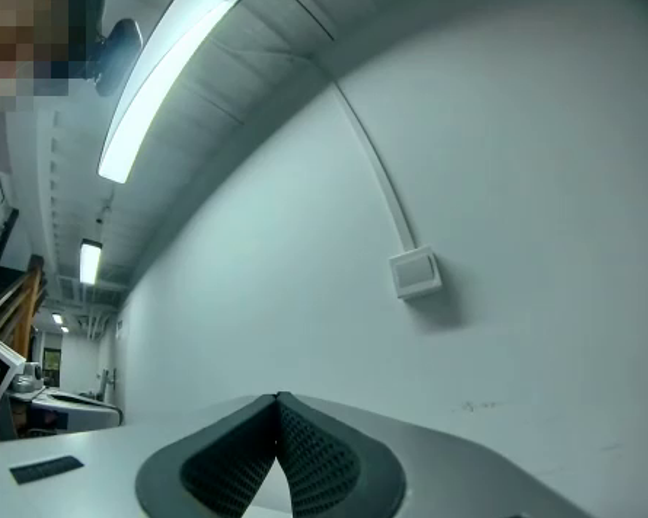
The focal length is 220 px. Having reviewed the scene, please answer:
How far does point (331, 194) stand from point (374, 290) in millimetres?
319

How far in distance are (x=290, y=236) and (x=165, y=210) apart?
171.7cm

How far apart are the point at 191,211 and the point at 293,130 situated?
939 mm

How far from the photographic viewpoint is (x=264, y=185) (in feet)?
2.90

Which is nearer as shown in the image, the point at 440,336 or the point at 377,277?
the point at 440,336

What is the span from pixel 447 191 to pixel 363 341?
38.2 cm

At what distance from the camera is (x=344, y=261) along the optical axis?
22.51 inches

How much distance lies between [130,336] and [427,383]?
2.73m

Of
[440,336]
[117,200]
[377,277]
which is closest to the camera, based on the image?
[440,336]

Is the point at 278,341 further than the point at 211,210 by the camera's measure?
No

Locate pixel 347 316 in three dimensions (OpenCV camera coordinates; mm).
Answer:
(58, 137, 523)

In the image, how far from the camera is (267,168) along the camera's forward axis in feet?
2.99

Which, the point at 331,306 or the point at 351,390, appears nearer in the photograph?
the point at 351,390

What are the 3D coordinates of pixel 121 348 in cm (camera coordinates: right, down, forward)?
(-263.1, 114.3, 196.6)

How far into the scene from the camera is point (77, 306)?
2.35 meters

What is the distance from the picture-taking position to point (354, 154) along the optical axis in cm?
65.1

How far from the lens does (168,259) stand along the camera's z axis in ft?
4.62

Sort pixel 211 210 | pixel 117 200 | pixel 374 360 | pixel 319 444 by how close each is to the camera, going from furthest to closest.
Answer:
pixel 117 200
pixel 211 210
pixel 374 360
pixel 319 444

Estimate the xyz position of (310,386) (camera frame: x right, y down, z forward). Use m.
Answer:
(-0.023, 0.326, 0.510)

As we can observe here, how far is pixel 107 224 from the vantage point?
5.080ft

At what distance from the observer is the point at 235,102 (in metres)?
1.13

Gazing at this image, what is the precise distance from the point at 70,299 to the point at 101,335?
4.720 feet

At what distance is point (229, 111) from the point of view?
116.6 cm
